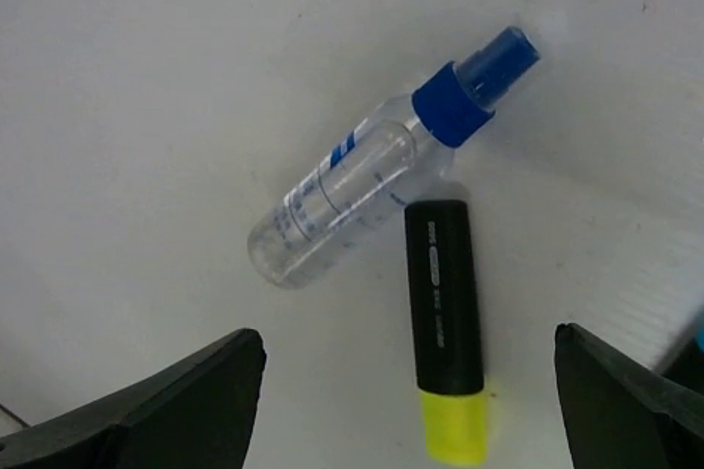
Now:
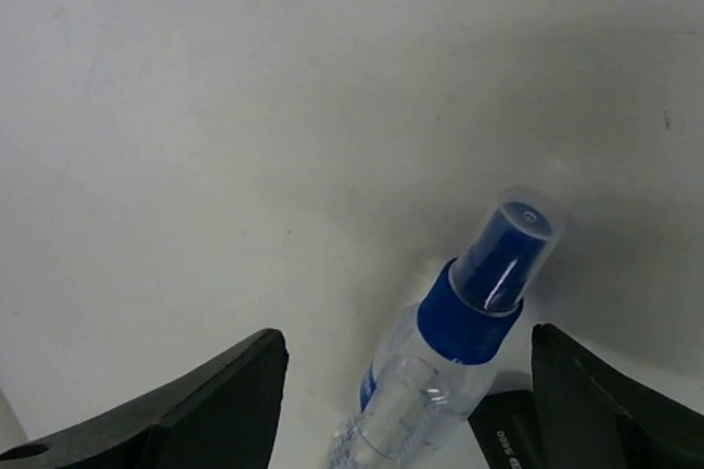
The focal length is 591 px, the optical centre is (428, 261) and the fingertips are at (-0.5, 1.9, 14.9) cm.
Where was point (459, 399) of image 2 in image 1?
[418, 173]
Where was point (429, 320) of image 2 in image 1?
[422, 96]
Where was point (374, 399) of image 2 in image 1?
[347, 158]
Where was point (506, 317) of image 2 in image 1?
[483, 113]
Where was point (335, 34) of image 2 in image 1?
out of view
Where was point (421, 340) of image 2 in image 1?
[412, 110]
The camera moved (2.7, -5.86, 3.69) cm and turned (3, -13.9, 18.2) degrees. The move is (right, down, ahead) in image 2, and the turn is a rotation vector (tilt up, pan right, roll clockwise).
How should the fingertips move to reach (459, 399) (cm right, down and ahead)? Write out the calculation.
In image 1: (418, 173)
Lens distortion: small
Corrected for the turn = (418, 173) rotated by (-3, 13.9, -18.2) degrees = (538, 187)
Shift in y = 187 - 399 = -212 px
Pixels from centre = 187 - 261 = -74 px
Depth = (focal length * move down - pixels from centre * move ahead) / shift = (591 * (-5.86) - (-74) * 3.69) / (-212) = (-3463.26 - (-273.06)) / (-212) = -3190.2 / (-212) = 15.0 cm
Right of the camera = (x - centre x) * depth / focal length = (459 - 428) * 15.0 / 591 = 0.8 cm
Down from the camera = (y - centre y) * depth / focal length = (399 - 261) * 15.0 / 591 = 3.5 cm
From the fingertips = (right, down, depth) - fingertips = (0.8, 3.5, 15.0) - (-0.5, 1.9, 14.9) = (1.3, 1.6, 0.1) cm
Would the fingertips close on that exact spot? maybe
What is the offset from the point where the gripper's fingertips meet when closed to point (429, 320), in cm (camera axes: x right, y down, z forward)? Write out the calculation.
In image 1: (422, 96)
Lens distortion: small
Corrected for the turn = (422, 96) rotated by (-3, 13.9, -18.2) degrees = (517, 113)
Shift in y = 113 - 320 = -207 px
Pixels from centre = 113 - 261 = -148 px
Depth = (focal length * move down - pixels from centre * move ahead) / shift = (591 * (-5.86) - (-148) * 3.69) / (-207) = (-3463.26 - (-546.12)) / (-207) = -2917.14 / (-207) = 14.1 cm
Right of the camera = (x - centre x) * depth / focal length = (429 - 428) * 14.1 / 591 = 0.0 cm
Down from the camera = (y - centre y) * depth / focal length = (320 - 261) * 14.1 / 591 = 1.4 cm
From the fingertips = (right, down, depth) - fingertips = (0.0, 1.4, 14.1) - (-0.5, 1.9, 14.9) = (0.5, -0.5, -0.8) cm
Would the fingertips close on that exact spot? yes
